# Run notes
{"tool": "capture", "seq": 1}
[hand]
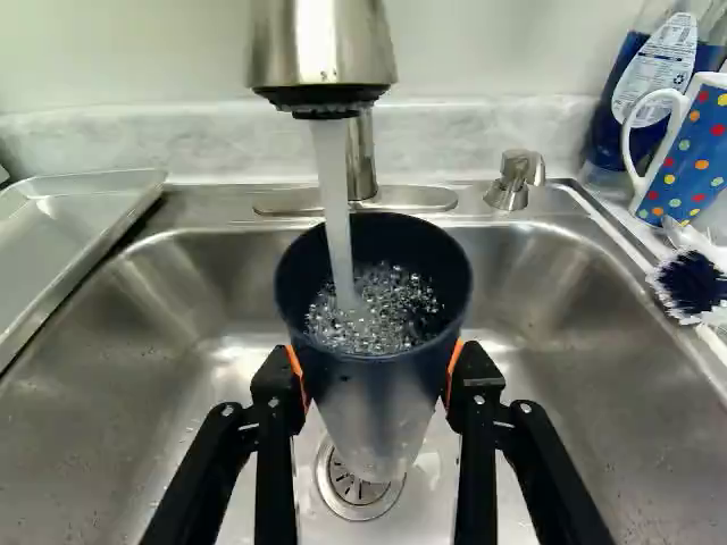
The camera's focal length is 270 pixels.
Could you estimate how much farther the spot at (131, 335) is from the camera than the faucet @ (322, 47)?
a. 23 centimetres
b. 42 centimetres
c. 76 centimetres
a
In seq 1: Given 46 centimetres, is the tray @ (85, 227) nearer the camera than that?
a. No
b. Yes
b
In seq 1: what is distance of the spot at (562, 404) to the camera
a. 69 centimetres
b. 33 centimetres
b
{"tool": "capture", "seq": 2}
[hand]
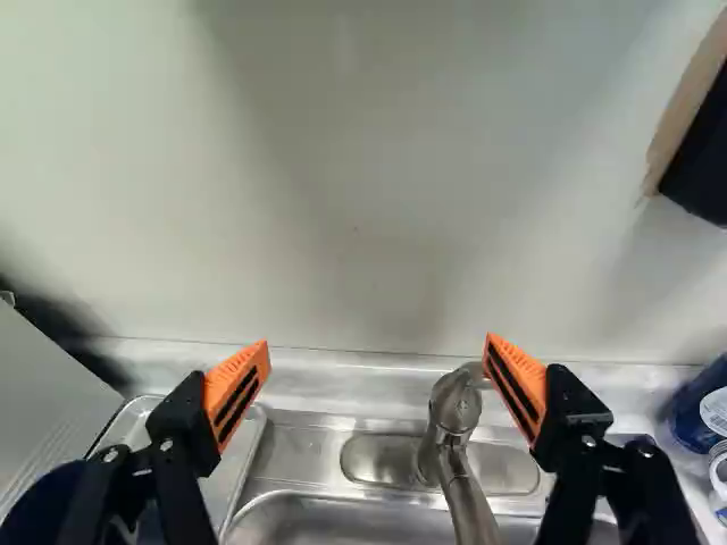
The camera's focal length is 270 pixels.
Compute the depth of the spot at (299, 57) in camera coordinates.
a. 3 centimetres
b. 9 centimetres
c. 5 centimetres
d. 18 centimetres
d
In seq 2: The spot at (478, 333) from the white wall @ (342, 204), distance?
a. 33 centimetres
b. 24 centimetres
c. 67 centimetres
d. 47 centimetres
b
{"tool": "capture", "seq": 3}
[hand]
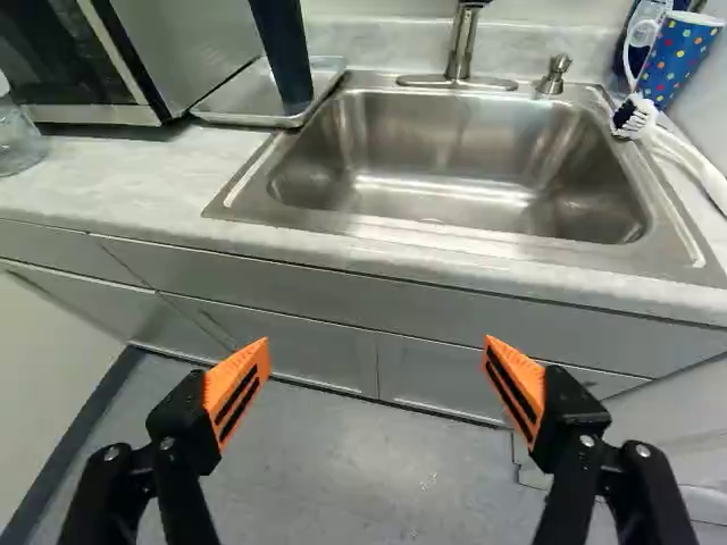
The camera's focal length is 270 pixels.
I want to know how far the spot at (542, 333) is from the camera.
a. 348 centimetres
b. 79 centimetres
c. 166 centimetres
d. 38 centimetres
d
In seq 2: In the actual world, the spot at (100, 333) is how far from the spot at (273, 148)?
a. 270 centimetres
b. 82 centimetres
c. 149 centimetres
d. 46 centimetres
d
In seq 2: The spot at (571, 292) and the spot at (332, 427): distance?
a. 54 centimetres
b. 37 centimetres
b
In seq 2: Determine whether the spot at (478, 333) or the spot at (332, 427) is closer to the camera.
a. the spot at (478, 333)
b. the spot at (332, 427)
a
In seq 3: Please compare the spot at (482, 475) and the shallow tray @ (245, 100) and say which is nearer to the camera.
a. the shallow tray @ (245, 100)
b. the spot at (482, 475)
a
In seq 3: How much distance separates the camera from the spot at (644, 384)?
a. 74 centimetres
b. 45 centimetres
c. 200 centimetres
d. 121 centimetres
b
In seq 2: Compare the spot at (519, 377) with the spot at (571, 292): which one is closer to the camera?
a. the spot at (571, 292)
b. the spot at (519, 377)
b
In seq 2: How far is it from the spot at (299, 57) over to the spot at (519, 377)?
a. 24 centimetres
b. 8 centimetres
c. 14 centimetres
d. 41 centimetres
a
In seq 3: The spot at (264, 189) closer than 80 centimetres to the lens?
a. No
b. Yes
b
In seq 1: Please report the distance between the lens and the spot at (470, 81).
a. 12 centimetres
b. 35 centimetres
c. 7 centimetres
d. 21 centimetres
b
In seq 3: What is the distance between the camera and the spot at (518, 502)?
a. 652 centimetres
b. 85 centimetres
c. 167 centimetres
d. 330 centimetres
b
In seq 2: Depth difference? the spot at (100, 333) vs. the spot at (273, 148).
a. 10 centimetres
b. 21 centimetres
b
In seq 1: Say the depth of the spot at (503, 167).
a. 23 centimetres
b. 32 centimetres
b
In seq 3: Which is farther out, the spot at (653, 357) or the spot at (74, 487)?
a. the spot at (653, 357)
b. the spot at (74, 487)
b
